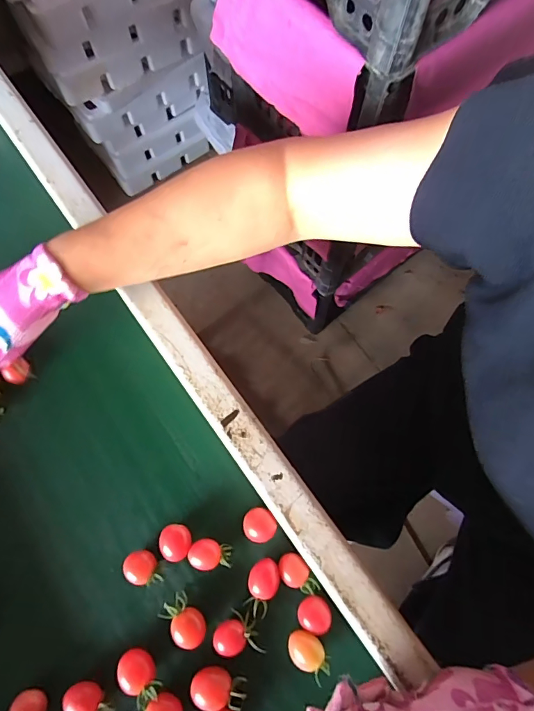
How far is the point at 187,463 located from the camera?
1.250ft

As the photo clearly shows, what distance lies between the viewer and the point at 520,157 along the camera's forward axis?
0.600 feet

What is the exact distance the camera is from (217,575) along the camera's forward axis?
1.166 ft

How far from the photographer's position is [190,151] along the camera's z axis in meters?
1.100

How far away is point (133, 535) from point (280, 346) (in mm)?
660

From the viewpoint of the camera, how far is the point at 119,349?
0.410 meters

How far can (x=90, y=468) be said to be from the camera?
379 mm

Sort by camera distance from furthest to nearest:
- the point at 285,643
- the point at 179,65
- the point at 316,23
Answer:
the point at 179,65
the point at 316,23
the point at 285,643

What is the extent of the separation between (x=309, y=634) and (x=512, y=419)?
0.229 m

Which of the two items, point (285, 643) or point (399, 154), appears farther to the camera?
point (285, 643)

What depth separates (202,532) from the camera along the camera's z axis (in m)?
0.366

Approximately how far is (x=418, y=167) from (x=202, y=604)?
14.34 inches

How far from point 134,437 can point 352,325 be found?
0.695m

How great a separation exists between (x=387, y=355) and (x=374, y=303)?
0.128 meters

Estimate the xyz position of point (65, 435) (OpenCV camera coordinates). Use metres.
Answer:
(-0.190, 0.075, 0.389)

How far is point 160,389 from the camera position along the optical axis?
39.9cm

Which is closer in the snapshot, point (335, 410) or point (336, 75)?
point (336, 75)

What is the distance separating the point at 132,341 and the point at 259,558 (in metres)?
0.233

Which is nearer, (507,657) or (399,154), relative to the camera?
(399,154)

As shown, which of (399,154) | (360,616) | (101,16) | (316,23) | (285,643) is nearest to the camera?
(399,154)

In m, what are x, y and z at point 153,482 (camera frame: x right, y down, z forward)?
(-0.103, 0.115, 0.374)

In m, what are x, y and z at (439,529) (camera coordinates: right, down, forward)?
(0.351, 0.355, 0.843)

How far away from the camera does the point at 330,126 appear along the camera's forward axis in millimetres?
441
